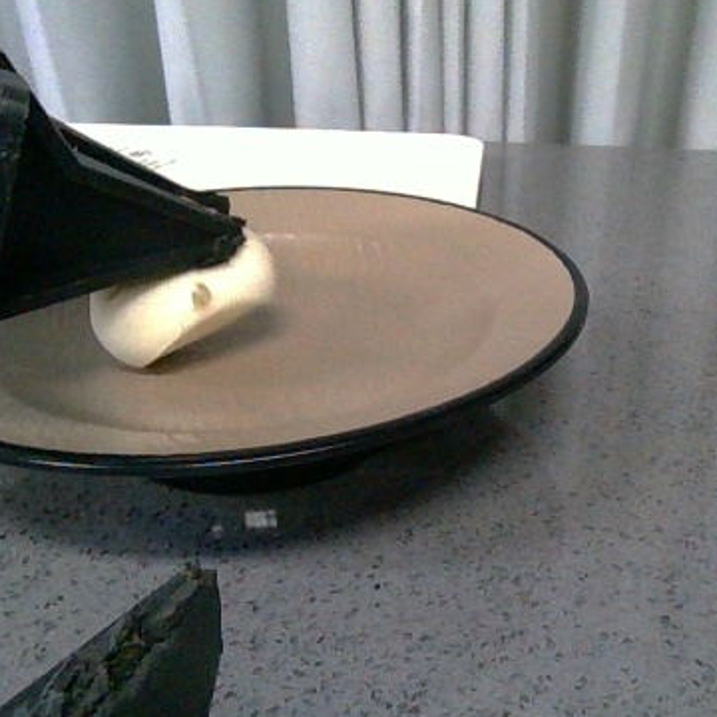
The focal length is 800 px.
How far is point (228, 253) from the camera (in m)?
0.251
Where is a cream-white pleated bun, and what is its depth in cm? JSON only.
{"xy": [148, 319], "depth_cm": 23.9}
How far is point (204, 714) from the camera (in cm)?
9.9
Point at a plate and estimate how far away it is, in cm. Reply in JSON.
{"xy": [417, 309], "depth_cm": 30.3}
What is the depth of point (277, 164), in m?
0.596
